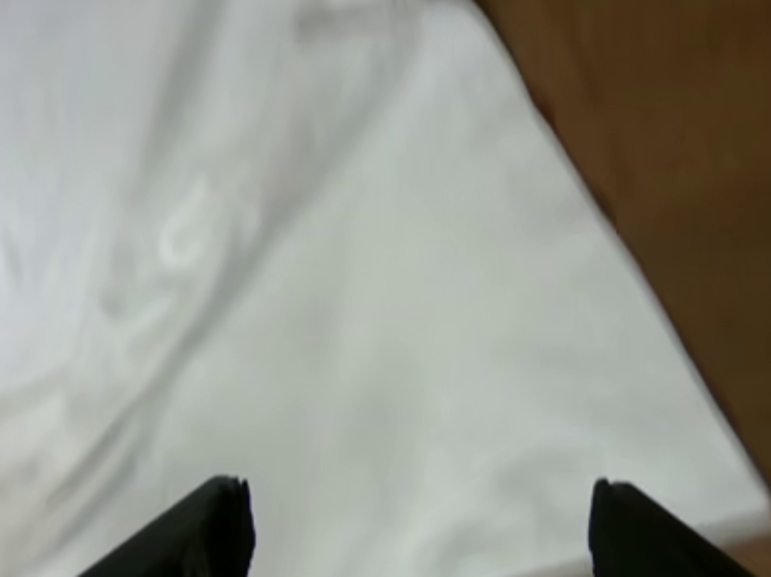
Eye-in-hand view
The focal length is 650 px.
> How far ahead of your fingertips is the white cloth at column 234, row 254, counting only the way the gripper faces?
21.9 cm.
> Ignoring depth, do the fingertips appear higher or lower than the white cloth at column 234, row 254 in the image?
Lower.
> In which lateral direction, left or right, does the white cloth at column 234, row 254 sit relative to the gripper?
Left.
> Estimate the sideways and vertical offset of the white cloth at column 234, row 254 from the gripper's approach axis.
Left 9.3 cm, down 5.3 cm.
